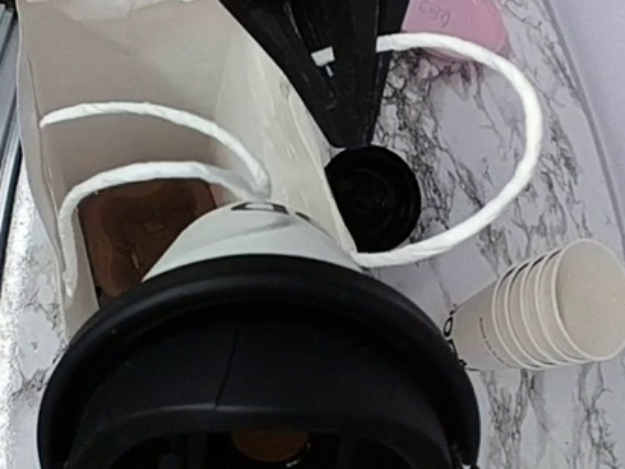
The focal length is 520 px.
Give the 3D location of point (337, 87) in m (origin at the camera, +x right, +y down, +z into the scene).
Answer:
(0.009, -0.050, 0.176)

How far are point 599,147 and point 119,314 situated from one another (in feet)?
2.444

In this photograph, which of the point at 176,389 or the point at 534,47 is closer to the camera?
the point at 176,389

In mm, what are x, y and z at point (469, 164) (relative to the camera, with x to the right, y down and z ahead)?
(178, -78, 572)

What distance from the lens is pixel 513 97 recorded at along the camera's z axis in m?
0.639

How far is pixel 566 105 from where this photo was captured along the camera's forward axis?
0.671 m

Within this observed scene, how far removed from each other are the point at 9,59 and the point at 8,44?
22 millimetres

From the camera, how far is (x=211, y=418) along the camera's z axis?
6.6 cm

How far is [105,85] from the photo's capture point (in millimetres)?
222

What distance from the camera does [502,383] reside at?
49.1 centimetres

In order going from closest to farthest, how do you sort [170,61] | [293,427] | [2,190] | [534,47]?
[293,427] < [170,61] < [2,190] < [534,47]

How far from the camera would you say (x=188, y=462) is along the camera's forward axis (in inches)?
2.86

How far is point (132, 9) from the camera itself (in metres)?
0.208

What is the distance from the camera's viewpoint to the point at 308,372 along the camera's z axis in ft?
0.242

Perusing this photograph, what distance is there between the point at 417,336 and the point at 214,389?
0.114 feet

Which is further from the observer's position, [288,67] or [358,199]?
[358,199]

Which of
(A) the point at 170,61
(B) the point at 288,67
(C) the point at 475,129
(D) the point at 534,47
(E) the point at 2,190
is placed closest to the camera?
(B) the point at 288,67

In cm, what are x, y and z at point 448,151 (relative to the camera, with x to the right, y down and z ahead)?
(15.3, -9.2, 57.0)

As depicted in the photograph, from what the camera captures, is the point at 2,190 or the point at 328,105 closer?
the point at 328,105

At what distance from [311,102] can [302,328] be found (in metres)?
0.121

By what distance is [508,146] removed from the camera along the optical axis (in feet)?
1.978

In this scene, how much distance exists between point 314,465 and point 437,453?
0.064 ft

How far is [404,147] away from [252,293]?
49.6 cm
